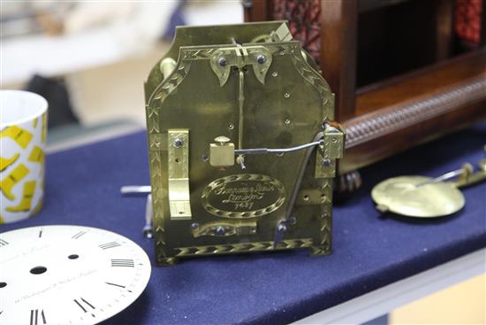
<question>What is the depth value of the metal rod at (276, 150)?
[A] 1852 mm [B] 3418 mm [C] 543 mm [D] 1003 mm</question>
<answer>[D] 1003 mm</answer>
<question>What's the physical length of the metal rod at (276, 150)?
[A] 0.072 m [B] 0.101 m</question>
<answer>[A] 0.072 m</answer>
